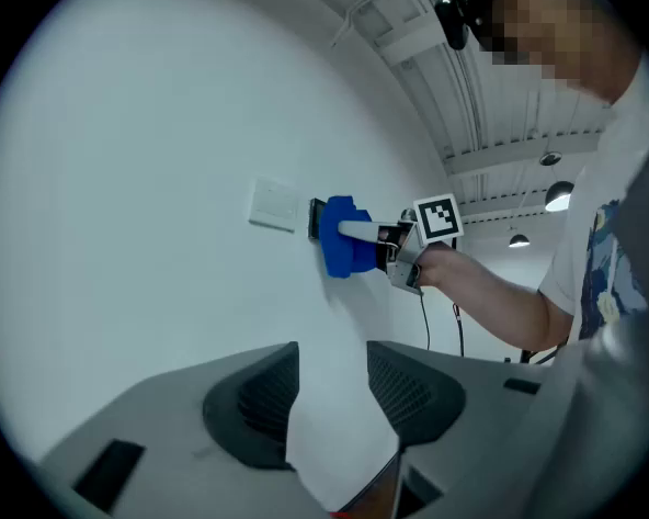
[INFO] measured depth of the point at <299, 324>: 11.9 inches
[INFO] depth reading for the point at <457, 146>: 60.7 inches
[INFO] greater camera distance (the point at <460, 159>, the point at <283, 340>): the point at <460, 159>
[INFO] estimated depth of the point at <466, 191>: 82.6 inches
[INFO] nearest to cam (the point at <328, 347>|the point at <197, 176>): the point at <197, 176>
